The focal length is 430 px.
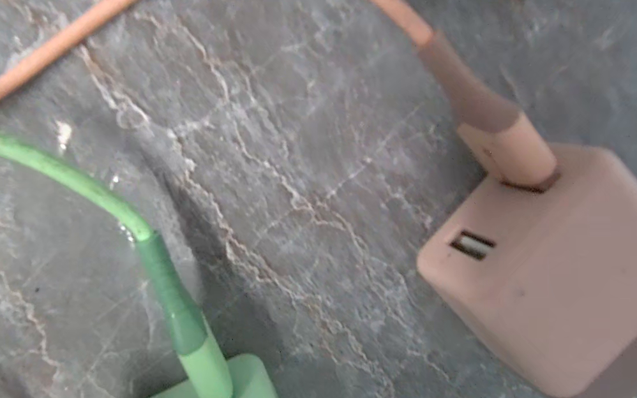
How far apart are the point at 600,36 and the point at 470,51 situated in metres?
0.036

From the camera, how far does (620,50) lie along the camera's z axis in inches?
5.14

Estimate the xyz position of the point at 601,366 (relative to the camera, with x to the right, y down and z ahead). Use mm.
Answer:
(58, 34, 111)

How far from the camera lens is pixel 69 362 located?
3.77 inches

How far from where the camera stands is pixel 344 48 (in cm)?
10.5

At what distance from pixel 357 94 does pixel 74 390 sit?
0.325 ft

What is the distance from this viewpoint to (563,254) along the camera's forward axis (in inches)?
4.06

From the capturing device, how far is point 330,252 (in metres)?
0.115

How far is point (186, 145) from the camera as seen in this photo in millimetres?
96

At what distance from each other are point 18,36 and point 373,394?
12.4 centimetres

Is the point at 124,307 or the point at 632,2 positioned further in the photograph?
the point at 632,2

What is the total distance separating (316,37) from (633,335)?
91 mm

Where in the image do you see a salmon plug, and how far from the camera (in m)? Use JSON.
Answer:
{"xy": [565, 286], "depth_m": 0.104}

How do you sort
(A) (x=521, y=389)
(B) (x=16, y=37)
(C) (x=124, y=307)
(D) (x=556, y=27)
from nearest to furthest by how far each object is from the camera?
(B) (x=16, y=37)
(C) (x=124, y=307)
(D) (x=556, y=27)
(A) (x=521, y=389)

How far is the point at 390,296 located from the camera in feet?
0.406

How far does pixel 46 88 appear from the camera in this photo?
0.269 feet

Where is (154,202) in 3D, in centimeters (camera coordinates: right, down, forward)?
(-3.9, 0.1, 9.6)

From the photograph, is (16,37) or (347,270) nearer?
(16,37)
